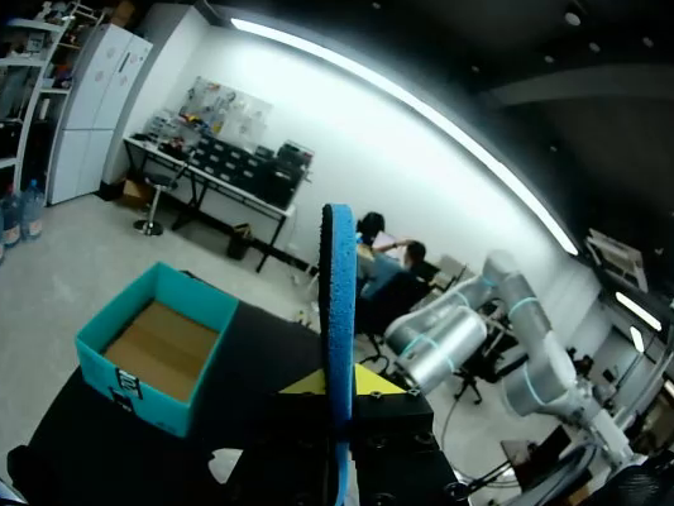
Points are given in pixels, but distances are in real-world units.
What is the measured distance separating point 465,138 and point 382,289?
194.5cm

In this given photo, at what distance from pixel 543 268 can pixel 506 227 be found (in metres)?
1.281

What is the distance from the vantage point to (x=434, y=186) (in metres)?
3.168

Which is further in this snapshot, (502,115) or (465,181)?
(465,181)

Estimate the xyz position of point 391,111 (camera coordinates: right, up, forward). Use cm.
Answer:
(64.0, 171.0, 286.0)

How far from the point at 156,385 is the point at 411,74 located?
3.280 metres

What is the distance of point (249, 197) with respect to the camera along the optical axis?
2618 mm

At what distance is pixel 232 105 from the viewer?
2.708 meters

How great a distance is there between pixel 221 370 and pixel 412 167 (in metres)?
3.069

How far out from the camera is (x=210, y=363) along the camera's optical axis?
20.92 inches

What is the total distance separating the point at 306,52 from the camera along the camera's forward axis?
256.7 cm

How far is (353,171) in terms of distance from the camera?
3.070m

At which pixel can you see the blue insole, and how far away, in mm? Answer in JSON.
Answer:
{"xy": [340, 334], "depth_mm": 75}

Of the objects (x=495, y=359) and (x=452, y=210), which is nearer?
(x=495, y=359)

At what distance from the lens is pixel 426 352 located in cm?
44.0

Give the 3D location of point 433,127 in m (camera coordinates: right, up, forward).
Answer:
(1.188, 1.595, 2.937)

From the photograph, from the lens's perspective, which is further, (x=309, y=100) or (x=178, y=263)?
(x=309, y=100)

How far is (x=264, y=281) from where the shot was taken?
110.69 inches
